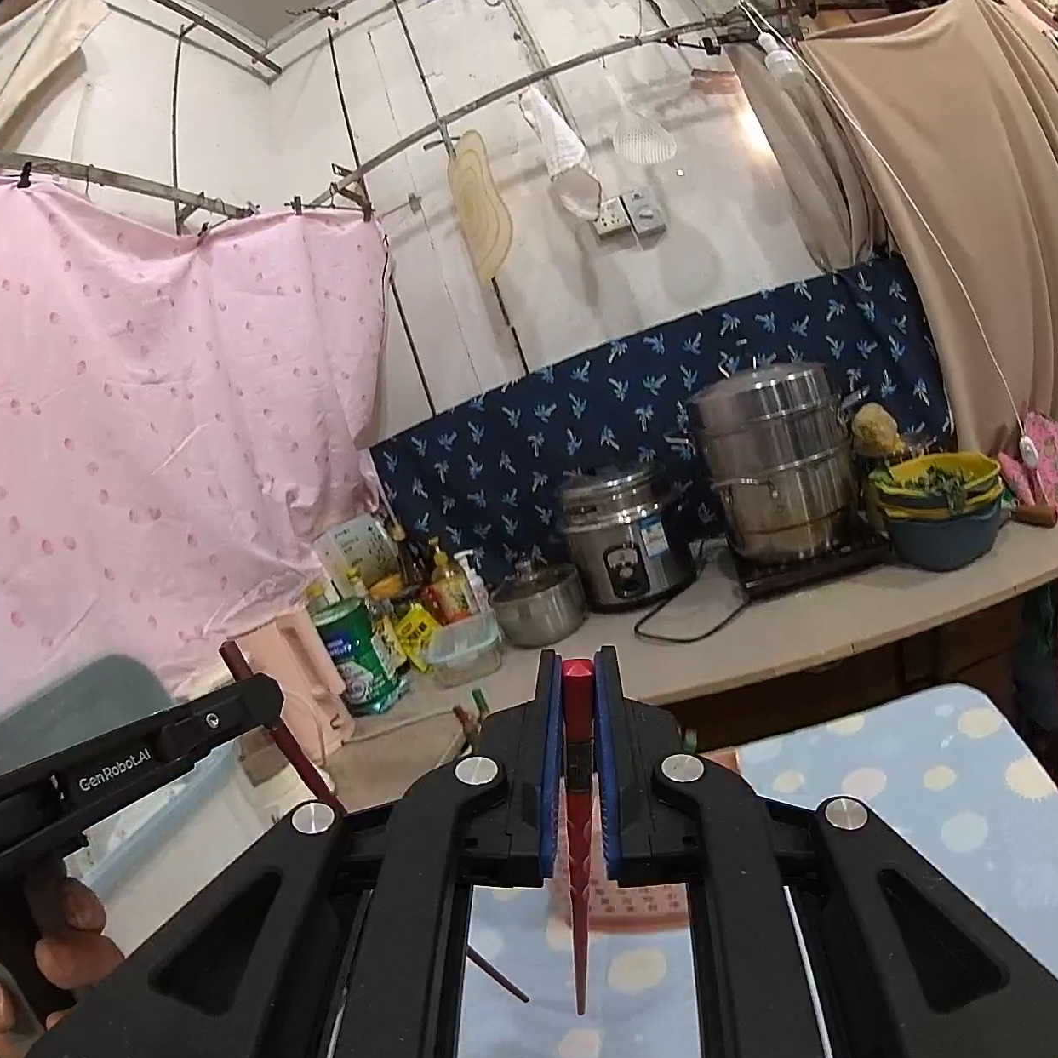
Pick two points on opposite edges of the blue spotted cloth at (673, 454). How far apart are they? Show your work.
Real size ≈ 50.9 cm
Edge pixels: (631, 335), (702, 535)
Size in the image = √((702 − 631)² + (535 − 335)²) = 212 px
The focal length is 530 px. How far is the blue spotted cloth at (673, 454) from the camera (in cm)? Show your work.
Depth = focal length × real size / size in the image = 530 × 50.9 / 212 = 127.2 cm
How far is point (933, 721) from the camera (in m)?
0.466
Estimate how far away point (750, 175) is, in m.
1.094
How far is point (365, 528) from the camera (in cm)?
130.1
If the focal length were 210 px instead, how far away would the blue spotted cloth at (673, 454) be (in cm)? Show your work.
Depth = focal length × real size / size in the image = 210 × 50.9 / 212 = 50.4 cm
